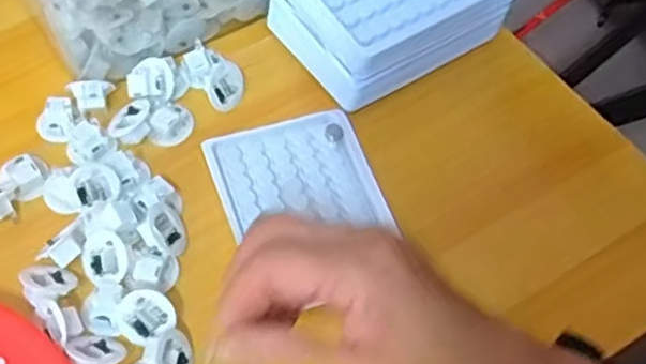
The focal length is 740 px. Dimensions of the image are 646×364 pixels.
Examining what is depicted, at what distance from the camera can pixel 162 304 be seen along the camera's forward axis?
0.40 metres

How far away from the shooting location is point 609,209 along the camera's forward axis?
531 millimetres

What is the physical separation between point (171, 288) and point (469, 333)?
0.674ft

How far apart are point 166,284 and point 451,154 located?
24.4 cm

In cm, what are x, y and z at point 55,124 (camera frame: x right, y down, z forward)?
(-17.7, -3.8, 47.1)

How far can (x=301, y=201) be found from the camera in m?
0.47

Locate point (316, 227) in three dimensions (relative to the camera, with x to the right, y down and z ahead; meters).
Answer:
(-0.004, 0.018, 0.295)

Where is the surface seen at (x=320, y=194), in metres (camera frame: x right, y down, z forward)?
(-0.004, 0.008, 0.473)

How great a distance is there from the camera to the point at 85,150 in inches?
18.30

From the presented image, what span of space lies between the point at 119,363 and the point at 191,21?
23.8cm

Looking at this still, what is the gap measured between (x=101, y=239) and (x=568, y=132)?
1.046 ft

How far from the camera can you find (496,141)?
1.821ft

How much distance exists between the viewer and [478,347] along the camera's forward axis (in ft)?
0.92

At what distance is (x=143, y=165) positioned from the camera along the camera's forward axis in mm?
463

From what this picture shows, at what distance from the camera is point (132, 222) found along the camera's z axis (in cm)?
43.0

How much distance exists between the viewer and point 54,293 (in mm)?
407

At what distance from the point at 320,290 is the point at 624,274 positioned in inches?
13.00
